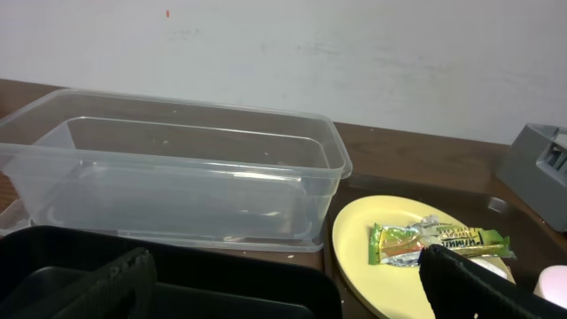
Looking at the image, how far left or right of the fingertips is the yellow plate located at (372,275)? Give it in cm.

9 cm to the right

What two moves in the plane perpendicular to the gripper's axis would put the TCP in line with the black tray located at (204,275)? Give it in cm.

7 cm to the left and 13 cm down

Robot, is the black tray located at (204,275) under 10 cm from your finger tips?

No

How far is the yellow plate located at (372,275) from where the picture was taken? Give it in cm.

29 cm

